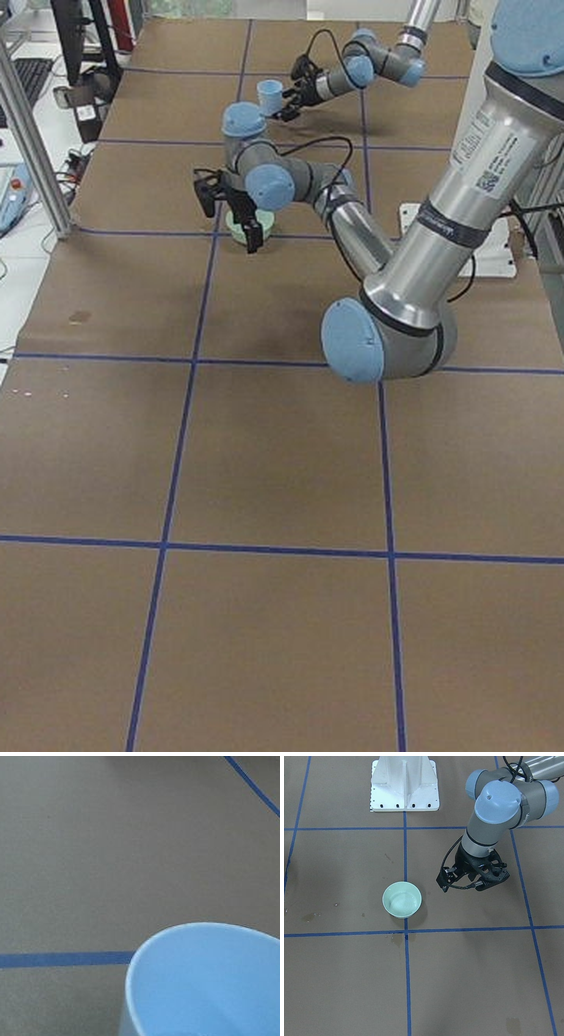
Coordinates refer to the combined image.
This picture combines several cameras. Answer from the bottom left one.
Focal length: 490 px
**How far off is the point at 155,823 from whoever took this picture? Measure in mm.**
about 422 mm

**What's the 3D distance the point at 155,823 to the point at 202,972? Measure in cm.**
about 25.8 cm

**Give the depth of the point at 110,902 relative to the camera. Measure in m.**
about 0.313 m

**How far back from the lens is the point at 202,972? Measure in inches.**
about 7.1 in

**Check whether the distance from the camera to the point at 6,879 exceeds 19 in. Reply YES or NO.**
NO

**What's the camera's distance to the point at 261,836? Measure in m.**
about 0.446 m

